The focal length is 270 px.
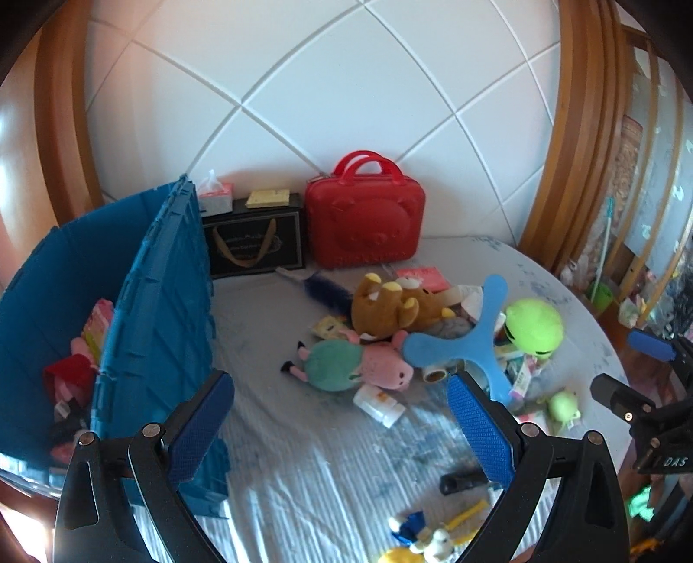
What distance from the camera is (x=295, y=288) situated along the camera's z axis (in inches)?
25.66

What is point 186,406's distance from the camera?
7.8 centimetres

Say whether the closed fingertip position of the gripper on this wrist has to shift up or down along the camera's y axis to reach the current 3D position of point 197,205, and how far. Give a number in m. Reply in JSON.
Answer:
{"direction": "up", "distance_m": 0.227}

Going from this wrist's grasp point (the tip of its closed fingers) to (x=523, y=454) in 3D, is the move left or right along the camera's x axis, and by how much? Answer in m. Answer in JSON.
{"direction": "right", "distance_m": 0.055}

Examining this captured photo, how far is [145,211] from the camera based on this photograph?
0.453 m

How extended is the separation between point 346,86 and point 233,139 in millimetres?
315

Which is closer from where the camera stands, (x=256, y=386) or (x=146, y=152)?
(x=256, y=386)

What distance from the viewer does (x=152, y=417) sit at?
0.458ft

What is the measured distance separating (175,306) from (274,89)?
565 millimetres

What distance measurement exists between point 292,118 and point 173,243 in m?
0.472

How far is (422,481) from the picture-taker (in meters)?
0.327

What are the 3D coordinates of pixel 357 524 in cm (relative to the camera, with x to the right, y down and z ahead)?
(2.5, 32.7, 27.7)

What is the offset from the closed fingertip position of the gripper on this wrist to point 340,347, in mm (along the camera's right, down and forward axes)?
(-1, 49, 301)

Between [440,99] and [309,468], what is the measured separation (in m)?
0.918

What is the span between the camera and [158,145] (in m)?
0.487

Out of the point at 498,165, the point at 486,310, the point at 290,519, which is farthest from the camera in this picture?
the point at 498,165

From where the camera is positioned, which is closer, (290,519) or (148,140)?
(290,519)

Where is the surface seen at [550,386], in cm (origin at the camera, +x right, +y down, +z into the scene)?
(46.8, 20.4, 43.4)

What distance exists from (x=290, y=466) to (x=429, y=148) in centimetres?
84.6

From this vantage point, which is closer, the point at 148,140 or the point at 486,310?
the point at 486,310

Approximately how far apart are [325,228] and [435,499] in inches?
23.19

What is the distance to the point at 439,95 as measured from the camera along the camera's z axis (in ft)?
1.843

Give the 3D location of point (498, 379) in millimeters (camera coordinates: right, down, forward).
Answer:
(284, 150, 403)

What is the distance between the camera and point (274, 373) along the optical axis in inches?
18.62

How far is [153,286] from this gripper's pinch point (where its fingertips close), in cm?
20.4

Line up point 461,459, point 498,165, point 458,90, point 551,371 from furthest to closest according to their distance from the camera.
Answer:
point 498,165
point 458,90
point 551,371
point 461,459

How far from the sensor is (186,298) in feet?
0.982
